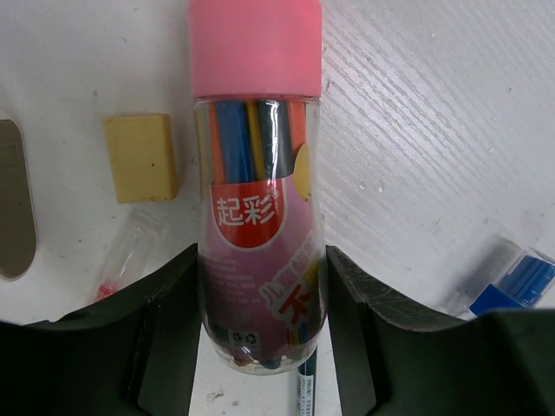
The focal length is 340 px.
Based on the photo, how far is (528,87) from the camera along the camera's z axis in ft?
0.467

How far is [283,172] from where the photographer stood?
10.6 cm

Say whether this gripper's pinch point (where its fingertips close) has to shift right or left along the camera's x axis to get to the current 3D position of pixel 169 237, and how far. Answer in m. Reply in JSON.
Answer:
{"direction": "left", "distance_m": 0.042}

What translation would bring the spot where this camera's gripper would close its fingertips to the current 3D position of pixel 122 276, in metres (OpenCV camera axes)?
(-0.064, 0.012, 0.001)

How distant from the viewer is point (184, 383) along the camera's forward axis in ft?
0.355

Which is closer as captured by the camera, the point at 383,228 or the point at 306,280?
the point at 306,280

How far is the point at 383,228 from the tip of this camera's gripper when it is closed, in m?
0.055

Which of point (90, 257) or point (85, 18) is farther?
point (90, 257)

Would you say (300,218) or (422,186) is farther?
(422,186)

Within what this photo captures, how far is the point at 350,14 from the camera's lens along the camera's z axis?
0.418 feet

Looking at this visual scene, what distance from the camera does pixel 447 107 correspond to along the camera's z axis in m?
0.142

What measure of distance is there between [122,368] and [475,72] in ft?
0.525

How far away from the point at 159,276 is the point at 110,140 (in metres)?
0.056

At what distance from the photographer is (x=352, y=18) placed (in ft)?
0.419

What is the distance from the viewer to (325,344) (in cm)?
17.3

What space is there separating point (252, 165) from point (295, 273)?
0.038 meters

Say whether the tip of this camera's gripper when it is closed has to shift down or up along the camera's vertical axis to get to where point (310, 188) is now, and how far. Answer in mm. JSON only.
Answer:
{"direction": "up", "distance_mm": 25}

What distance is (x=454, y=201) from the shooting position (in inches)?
6.12

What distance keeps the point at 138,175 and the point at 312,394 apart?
14.1 cm

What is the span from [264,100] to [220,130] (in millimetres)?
16

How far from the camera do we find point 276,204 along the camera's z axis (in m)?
0.106

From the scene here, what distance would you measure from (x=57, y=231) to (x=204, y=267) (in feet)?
0.237

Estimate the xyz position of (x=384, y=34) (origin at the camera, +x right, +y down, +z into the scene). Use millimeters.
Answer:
(41, -69, 131)

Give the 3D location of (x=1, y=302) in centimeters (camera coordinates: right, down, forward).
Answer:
(-12.4, 4.0, 14.9)

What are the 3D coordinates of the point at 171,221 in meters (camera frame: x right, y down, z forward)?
(-0.047, 0.004, 0.145)
